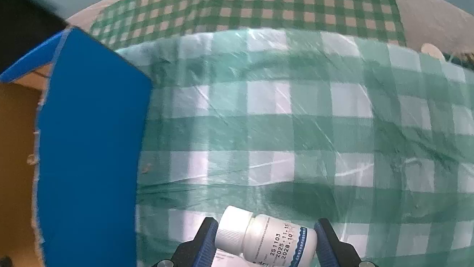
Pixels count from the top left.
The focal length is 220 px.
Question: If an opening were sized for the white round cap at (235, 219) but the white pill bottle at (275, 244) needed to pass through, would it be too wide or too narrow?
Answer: too narrow

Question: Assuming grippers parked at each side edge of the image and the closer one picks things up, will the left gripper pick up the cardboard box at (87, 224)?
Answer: yes

